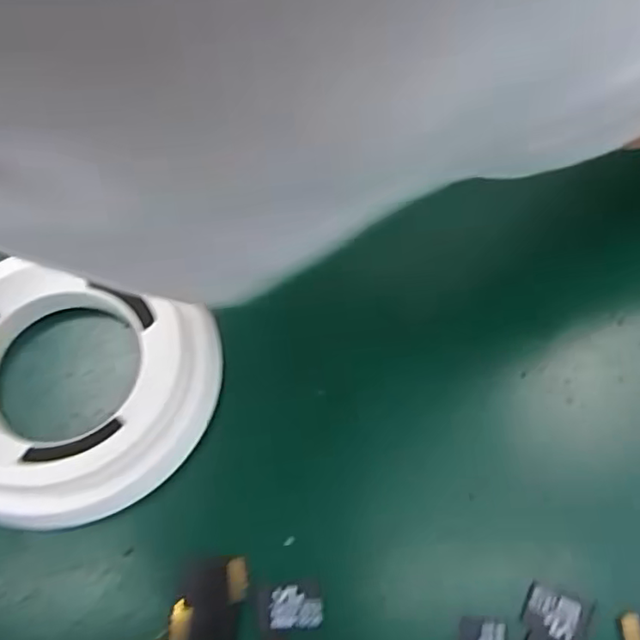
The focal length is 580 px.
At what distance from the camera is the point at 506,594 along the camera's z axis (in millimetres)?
124

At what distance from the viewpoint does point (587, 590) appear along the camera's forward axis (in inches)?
4.86

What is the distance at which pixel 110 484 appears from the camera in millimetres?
128

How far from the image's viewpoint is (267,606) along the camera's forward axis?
0.12 metres

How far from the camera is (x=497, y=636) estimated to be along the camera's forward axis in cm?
11.9

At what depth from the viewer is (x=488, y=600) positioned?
0.12m

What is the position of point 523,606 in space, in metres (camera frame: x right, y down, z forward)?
(0.045, 0.064, 0.122)

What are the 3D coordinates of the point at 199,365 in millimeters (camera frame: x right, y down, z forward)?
(-29, 12, 142)

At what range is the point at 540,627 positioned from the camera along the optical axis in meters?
0.12

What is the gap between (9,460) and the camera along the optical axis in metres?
0.13

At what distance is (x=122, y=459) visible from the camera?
129 mm
